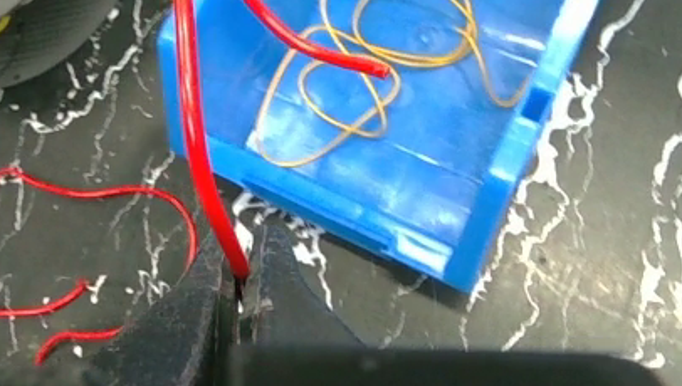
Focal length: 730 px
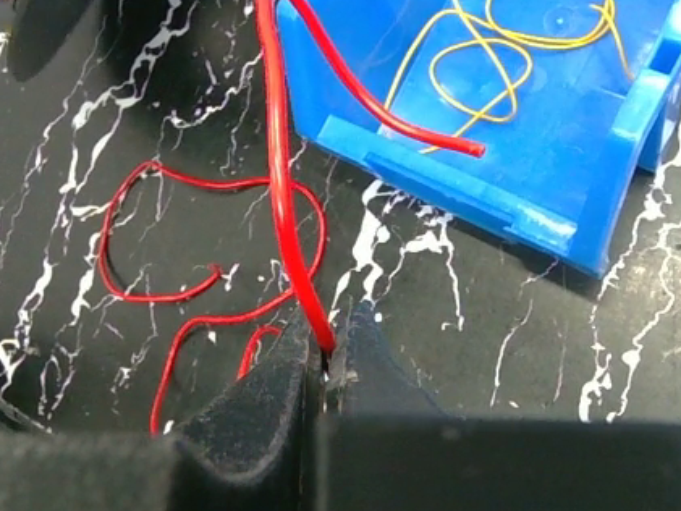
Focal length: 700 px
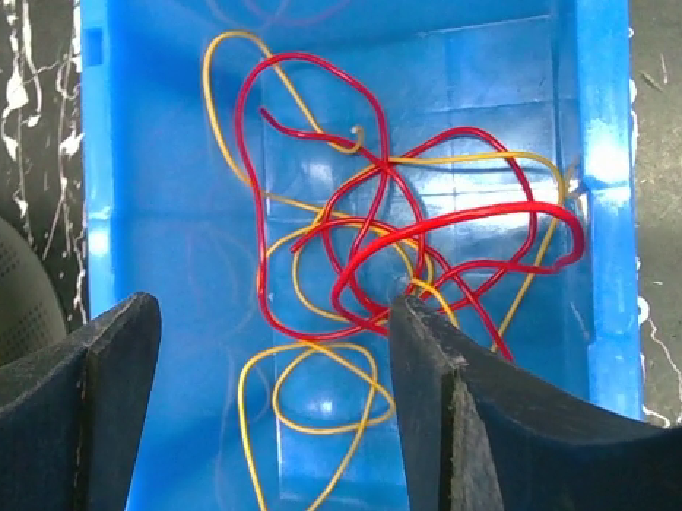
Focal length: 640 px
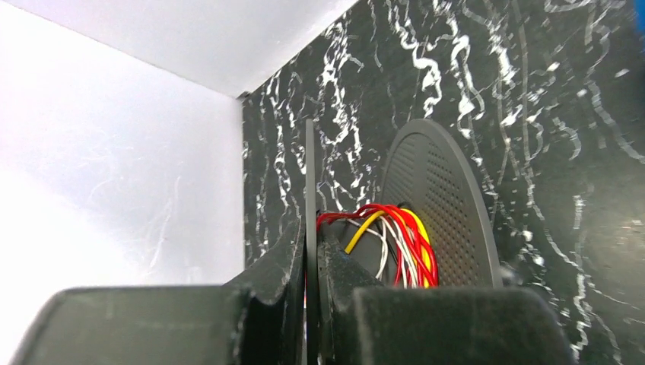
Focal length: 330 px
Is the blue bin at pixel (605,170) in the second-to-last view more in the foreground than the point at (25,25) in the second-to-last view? yes
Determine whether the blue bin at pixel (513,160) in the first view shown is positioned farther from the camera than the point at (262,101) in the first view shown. no
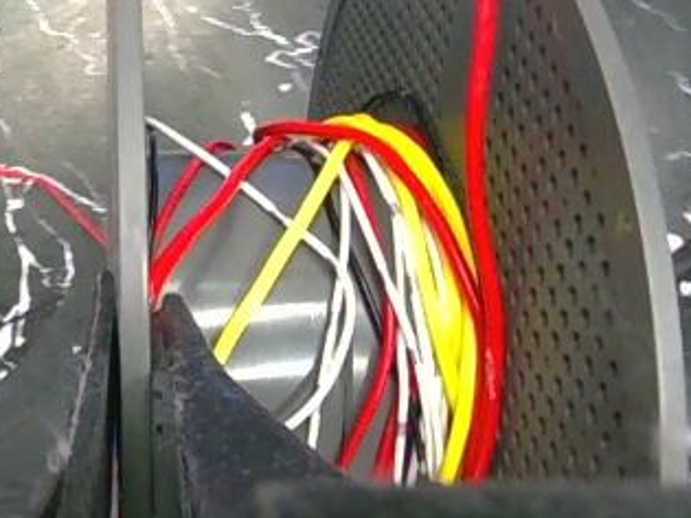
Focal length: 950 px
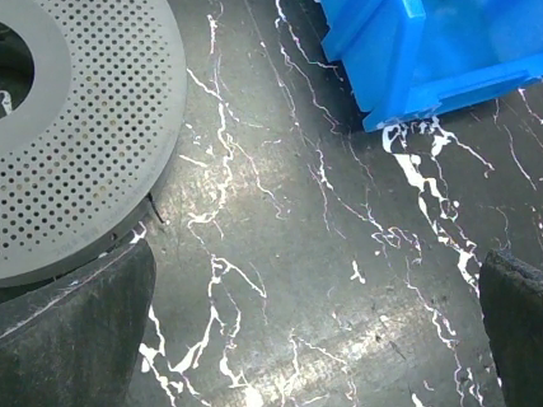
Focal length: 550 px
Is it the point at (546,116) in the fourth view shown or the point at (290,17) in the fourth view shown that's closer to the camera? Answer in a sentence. Weighing the point at (546,116) in the fourth view shown against the point at (290,17) in the fourth view shown for camera distance, the nearer is the point at (546,116) in the fourth view shown.
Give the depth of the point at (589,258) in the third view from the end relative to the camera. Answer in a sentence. The point at (589,258) in the third view from the end has a depth from the camera of 24.9 centimetres.
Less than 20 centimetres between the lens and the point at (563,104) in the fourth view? no
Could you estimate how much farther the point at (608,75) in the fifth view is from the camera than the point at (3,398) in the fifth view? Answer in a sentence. The point at (608,75) in the fifth view is more remote from the camera than the point at (3,398) in the fifth view by 4.0 centimetres.
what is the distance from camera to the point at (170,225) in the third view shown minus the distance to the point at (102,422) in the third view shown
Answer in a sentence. Measured from the camera, the point at (170,225) in the third view shown sits behind the point at (102,422) in the third view shown by 11.3 centimetres.
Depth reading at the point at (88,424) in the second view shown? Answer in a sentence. The photo places the point at (88,424) in the second view shown at a depth of 42.0 centimetres.
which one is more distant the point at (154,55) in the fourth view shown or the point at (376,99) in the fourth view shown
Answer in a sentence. Of the point at (154,55) in the fourth view shown and the point at (376,99) in the fourth view shown, the one with the larger depth is the point at (154,55) in the fourth view shown.
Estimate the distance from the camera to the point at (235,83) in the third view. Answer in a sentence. The estimated depth of the point at (235,83) in the third view from the camera is 26.0 centimetres.
